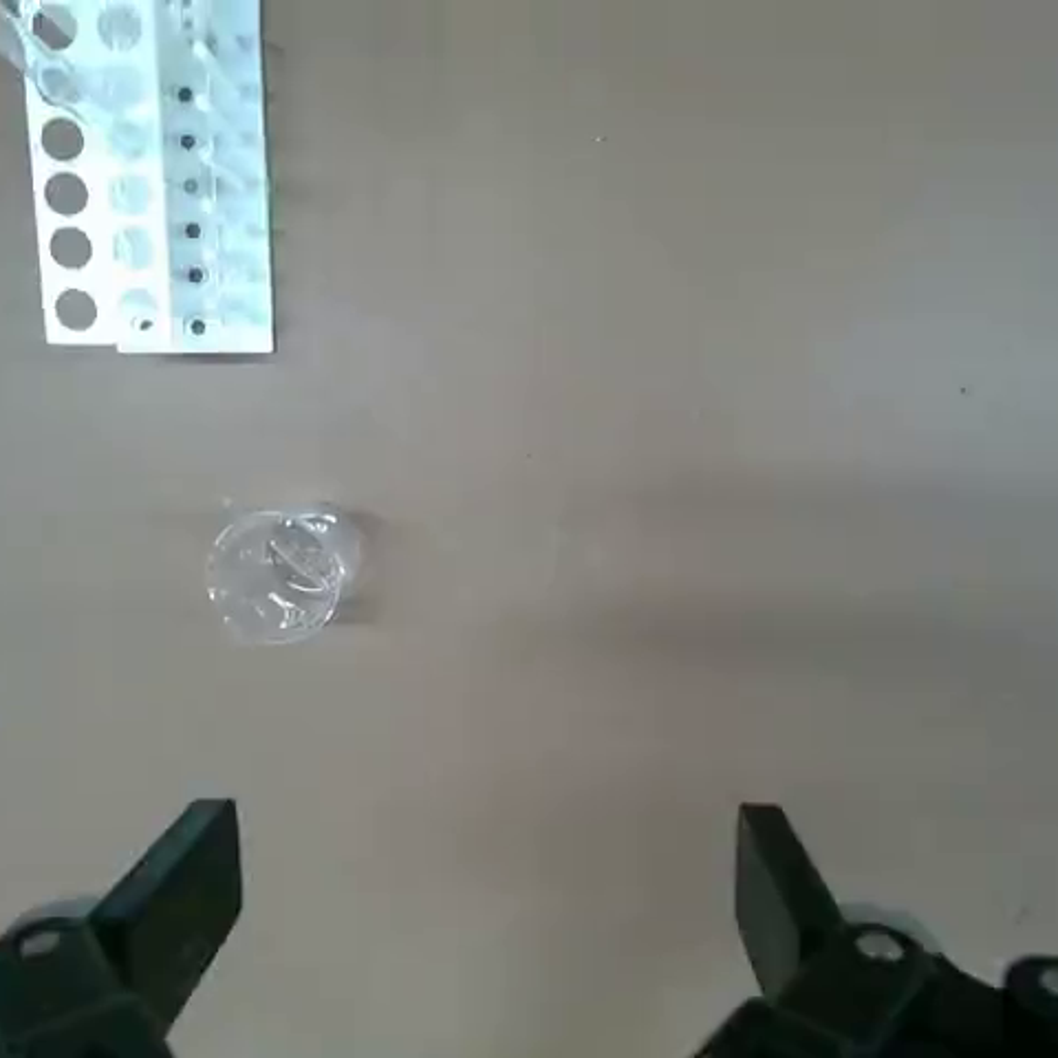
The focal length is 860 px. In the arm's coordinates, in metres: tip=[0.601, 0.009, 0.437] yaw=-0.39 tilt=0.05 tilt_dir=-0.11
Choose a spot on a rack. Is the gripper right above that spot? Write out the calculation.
Rack: pixel (148, 177)
Where the gripper would land: (508, 543)
Offset right in the image ≈ -0.193 m
Offset up in the image ≈ 0.212 m
Image right, in the arm's axes = (cos(yaw), sin(yaw)) = (cos(-0.39), sin(-0.39)) = (0.925, -0.380)
Image up, in the arm's axes = (-sin(yaw), cos(yaw)) = (0.380, 0.925)
Move = offset right × image right + offset up × image up = -0.193 × (0.925, -0.380) + 0.212 × (0.380, 0.925) = (-0.098, 0.269) m
Goal = tip + move = (0.601, 0.009) + (-0.098, 0.269) = (0.503, 0.278) m
Length of the move = √((-0.098)² + 0.269²) = 0.286 m
Lined up (within 0.02 m)? 0.286 ≥ 0.02, so no
